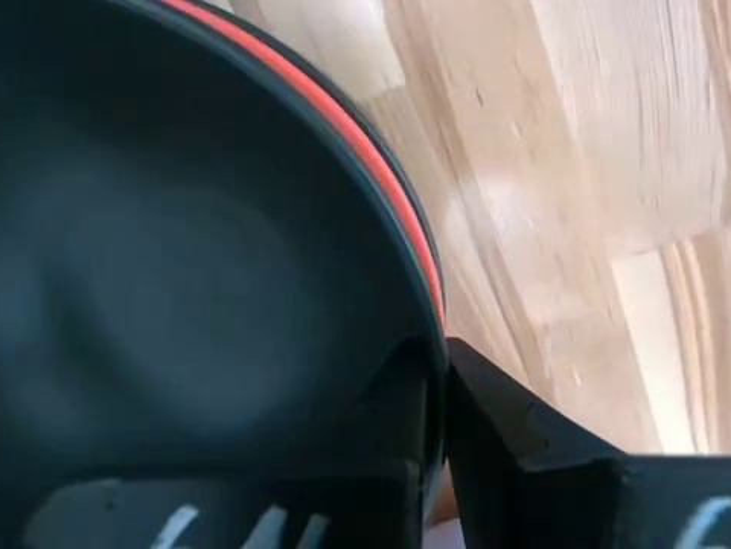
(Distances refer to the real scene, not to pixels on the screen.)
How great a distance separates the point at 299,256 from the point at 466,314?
0.298 ft

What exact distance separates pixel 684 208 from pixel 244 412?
0.16 meters

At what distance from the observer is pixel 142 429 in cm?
15.2

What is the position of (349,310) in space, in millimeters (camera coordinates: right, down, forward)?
(-4, 9, 128)

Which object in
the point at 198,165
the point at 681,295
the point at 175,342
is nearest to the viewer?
the point at 198,165

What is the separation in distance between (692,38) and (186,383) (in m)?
0.18

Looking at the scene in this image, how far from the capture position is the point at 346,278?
4.90 inches

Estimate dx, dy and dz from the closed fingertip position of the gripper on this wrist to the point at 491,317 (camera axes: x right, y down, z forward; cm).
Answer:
(3.4, -0.1, 8.6)

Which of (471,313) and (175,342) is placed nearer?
(175,342)

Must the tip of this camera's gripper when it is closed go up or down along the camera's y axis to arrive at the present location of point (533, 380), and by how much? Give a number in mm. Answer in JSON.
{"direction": "down", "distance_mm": 26}

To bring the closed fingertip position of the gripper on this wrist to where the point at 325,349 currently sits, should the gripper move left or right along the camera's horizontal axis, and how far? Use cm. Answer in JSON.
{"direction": "left", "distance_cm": 2.7}

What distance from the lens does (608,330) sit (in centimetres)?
18.8

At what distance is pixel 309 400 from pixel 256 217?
0.05 metres

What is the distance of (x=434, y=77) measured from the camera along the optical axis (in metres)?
0.16

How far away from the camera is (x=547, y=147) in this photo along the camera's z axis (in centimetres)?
16.4

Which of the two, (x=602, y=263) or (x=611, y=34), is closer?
(x=611, y=34)

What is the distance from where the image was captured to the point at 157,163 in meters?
0.13

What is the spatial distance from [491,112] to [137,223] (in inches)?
4.48

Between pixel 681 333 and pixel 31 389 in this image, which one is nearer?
pixel 31 389

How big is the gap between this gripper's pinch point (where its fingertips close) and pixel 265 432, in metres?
0.06

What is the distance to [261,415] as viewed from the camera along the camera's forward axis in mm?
145

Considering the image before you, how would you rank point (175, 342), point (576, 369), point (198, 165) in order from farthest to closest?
point (576, 369), point (175, 342), point (198, 165)

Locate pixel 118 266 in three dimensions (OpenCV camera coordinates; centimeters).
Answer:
(-6.9, -0.2, 14.0)

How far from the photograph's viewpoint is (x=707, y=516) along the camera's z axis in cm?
3.5

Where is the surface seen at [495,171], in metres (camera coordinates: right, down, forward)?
(0.046, -0.036, 0.170)

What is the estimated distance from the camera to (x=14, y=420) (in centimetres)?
14.9

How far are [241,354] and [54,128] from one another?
74 millimetres
